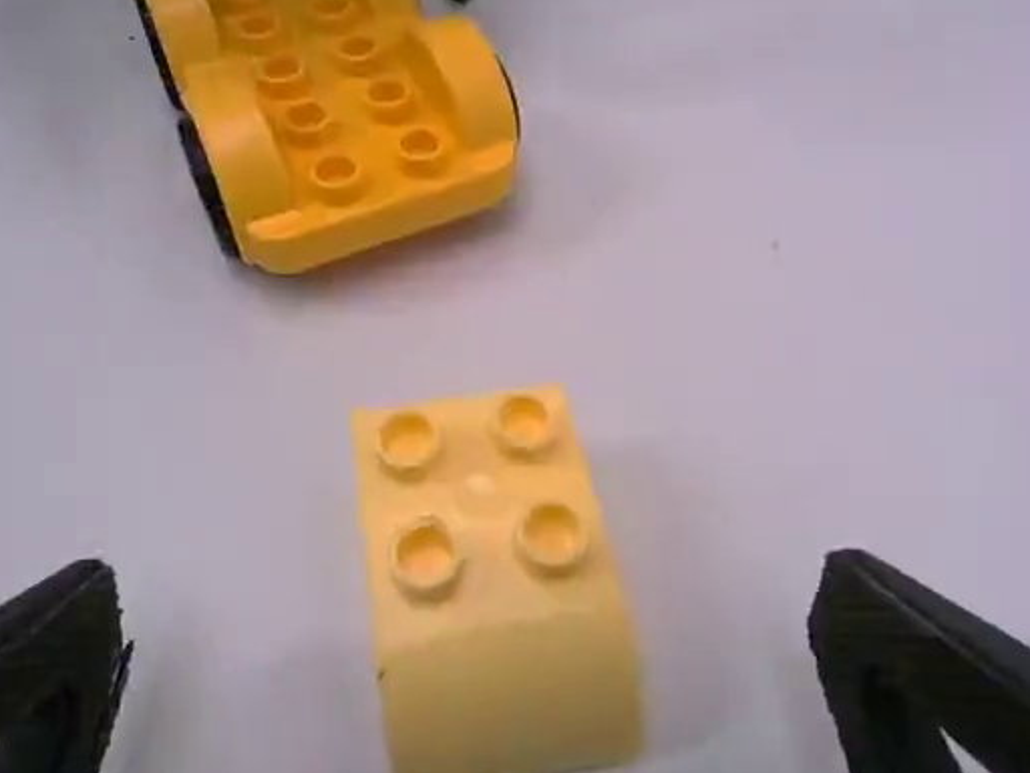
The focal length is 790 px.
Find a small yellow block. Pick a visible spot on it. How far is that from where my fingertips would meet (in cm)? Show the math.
Where the fingertips would meet: at (470, 600), depth ≈ 9.5 cm
Small yellow block: at (505, 649), depth ≈ 9.5 cm
Ahead = object depth − fingertip depth = 9.5 − 9.5 = 0.0 cm
Right of the fingertips ≈ 0.4 cm
Down from the fingertips ≈ 0.6 cm
Distance = √(ahead² + right² + down²) = √(0.0² + 0.4² + 0.6²) = 0.7 cm
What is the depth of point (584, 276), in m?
0.155
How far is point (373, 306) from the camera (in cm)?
15.1
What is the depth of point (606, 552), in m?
0.103
